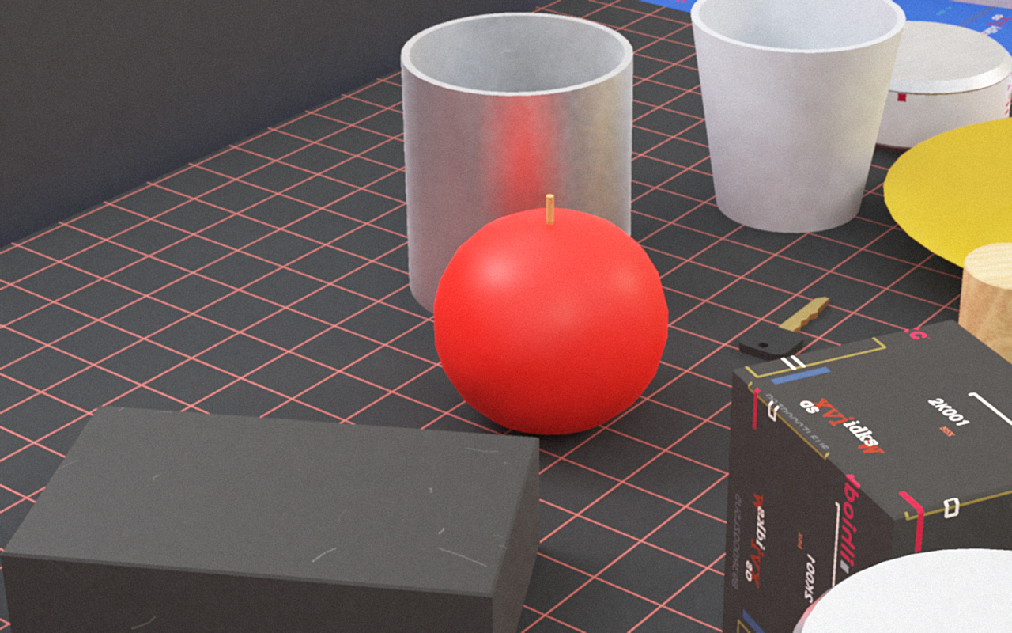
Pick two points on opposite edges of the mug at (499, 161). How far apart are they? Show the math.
Actual size ≈ 8.6 cm
Edges: (405, 165), (631, 157)
Apparent size = √((631 − 405)² + (165 − 157)²) = 226 px
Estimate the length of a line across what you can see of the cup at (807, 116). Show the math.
Actual size ≈ 7.2 cm
Edges: (705, 116), (881, 116)
Apparent size = 881 − 705 = 176 px
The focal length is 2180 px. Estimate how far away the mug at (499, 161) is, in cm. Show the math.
Distance from the camera = focal length × actual size ÷ apparent size = 2180 × 8.6 ÷ 226 = 83.0 cm
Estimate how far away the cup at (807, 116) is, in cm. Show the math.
Distance from the camera = focal length × actual size ÷ apparent size = 2180 × 7.2 ÷ 176 = 89.2 cm
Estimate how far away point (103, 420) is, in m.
0.69
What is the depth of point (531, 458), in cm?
67.1
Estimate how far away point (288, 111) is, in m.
1.06
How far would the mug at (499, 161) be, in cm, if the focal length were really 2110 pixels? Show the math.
Distance from the camera = focal length × actual size ÷ apparent size = 2110 × 8.6 ÷ 226 = 80.3 cm
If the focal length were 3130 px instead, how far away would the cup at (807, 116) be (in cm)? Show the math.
Distance from the camera = focal length × actual size ÷ apparent size = 3130 × 7.2 ÷ 176 = 128.0 cm
